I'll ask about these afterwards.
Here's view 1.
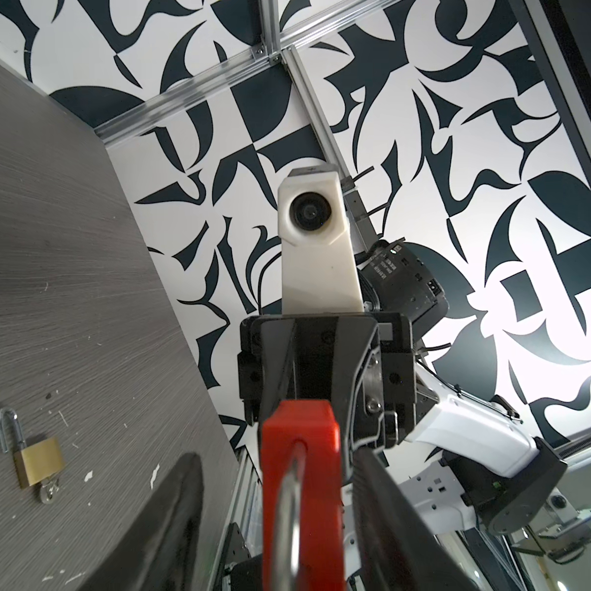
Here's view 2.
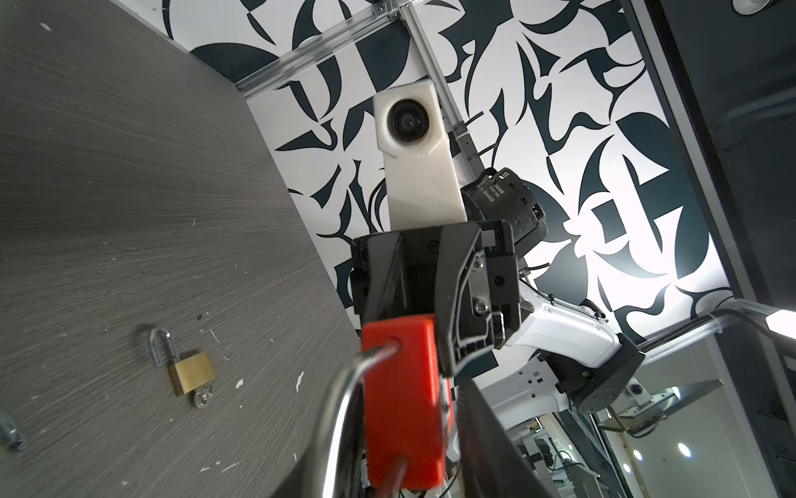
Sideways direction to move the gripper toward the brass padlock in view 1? Left.
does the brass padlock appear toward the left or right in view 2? Left.
